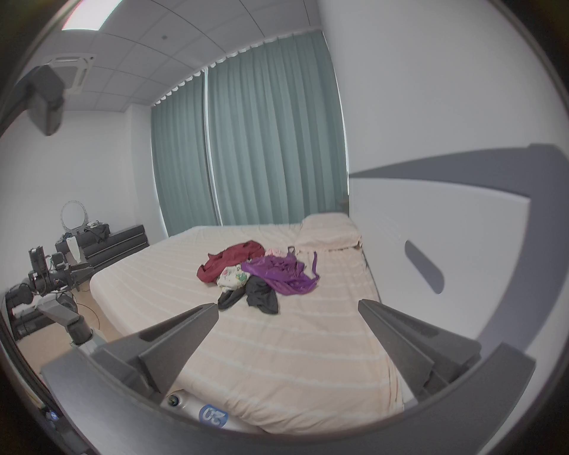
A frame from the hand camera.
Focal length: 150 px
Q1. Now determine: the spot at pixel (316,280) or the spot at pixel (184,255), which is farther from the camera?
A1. the spot at pixel (184,255)

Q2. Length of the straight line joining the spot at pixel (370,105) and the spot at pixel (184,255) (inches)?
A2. 57.6 inches

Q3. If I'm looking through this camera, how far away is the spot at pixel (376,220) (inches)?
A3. 20.7 inches

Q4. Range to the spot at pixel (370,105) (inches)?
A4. 18.0 inches

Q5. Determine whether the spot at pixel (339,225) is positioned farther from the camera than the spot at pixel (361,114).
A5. yes

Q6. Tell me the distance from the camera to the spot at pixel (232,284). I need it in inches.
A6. 23.5 inches

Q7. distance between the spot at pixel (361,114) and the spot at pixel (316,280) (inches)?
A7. 33.3 inches

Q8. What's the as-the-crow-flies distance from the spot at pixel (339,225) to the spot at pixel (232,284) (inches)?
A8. 30.9 inches

